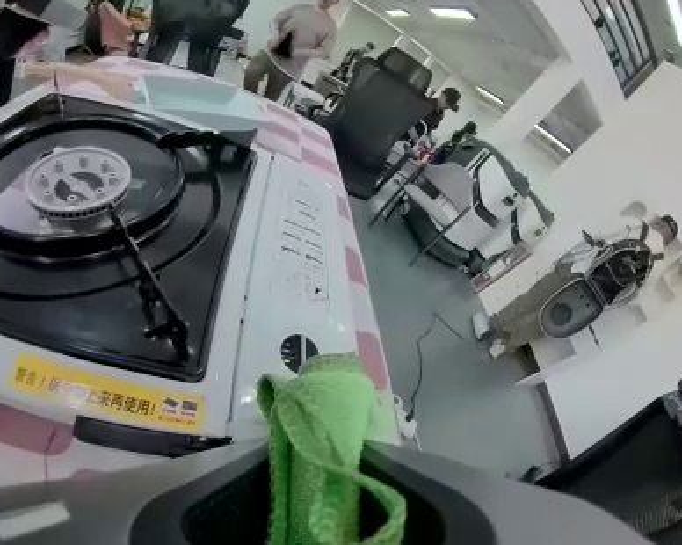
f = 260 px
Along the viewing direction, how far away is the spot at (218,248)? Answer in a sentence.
The camera sees the spot at (218,248) at a depth of 14.3 centimetres.

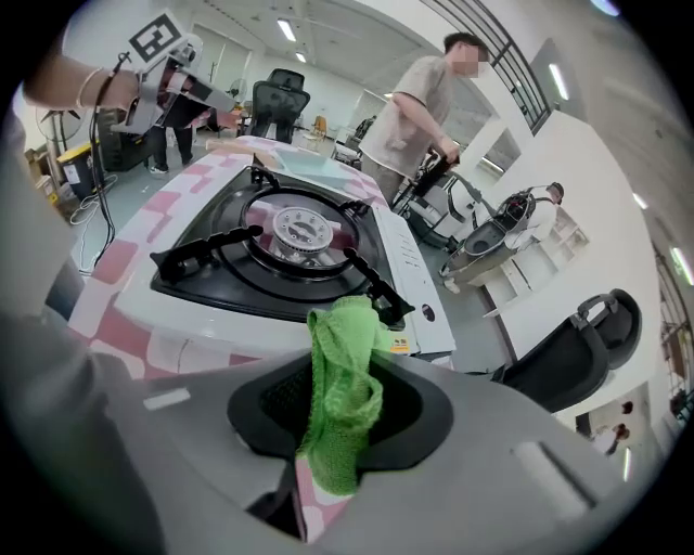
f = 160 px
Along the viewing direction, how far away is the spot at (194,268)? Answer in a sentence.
The camera sees the spot at (194,268) at a depth of 9.5 centimetres.

